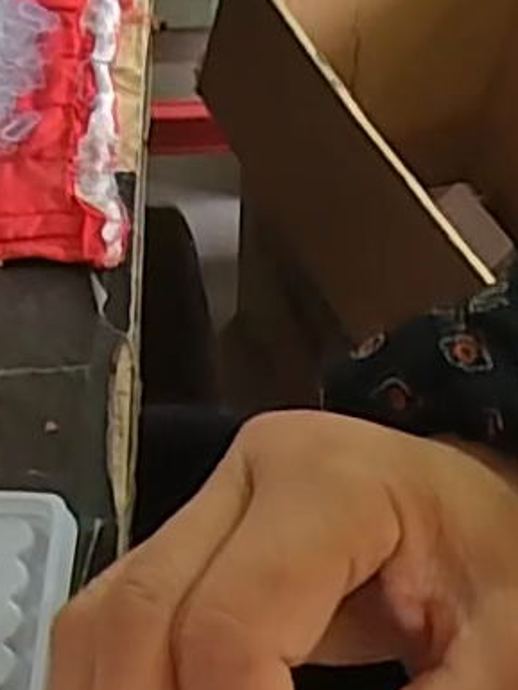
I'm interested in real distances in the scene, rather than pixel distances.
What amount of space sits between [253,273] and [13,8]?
0.603m

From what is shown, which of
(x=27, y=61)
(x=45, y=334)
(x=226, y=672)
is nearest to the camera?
(x=226, y=672)

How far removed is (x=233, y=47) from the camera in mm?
824

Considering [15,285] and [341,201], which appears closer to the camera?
[15,285]

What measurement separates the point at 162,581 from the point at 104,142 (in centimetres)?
24.0

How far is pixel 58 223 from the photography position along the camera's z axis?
1.187ft

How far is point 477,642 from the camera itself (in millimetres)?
194

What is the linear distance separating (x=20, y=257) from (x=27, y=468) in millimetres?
81

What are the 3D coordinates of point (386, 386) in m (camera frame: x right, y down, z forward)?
(0.032, 0.010, 0.260)

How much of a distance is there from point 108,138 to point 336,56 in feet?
1.998

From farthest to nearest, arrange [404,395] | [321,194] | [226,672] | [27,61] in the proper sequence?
[321,194], [27,61], [404,395], [226,672]

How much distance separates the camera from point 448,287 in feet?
3.206

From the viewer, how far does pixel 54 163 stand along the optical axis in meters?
0.379

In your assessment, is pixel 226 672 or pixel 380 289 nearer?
pixel 226 672

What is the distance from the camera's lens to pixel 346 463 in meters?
0.195

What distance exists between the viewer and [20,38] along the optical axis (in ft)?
1.348

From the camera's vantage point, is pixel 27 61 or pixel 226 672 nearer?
pixel 226 672

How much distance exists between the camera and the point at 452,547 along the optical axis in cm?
20.1

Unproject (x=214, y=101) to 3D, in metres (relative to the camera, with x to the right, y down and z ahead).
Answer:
(-0.039, -0.209, 0.871)

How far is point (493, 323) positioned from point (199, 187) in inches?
43.47

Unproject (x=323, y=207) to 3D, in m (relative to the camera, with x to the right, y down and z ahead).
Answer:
(0.059, -0.127, 0.940)

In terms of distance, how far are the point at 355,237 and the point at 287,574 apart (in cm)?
79.8

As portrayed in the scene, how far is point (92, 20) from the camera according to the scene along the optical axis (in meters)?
0.423
